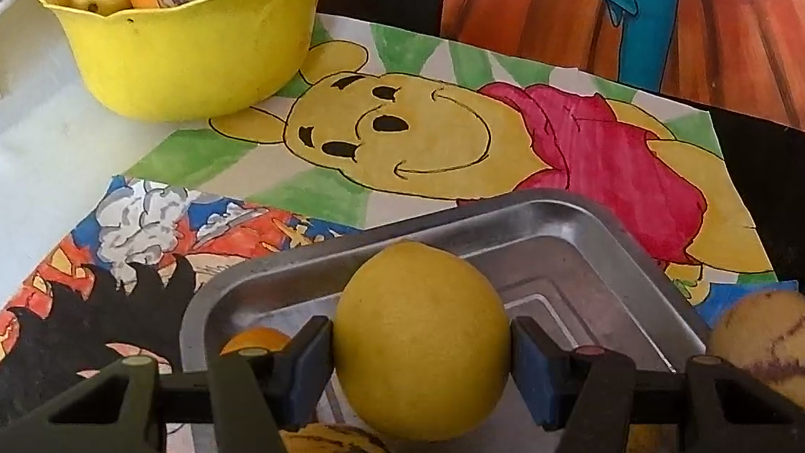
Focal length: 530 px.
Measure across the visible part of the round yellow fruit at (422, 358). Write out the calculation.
Actual size ≈ 5.8 cm
Edge pixels: (422, 244), (422, 440)
Apparent size = 440 - 244 = 196 px
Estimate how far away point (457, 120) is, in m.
0.369
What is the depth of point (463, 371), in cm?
13.6
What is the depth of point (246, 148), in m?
0.316
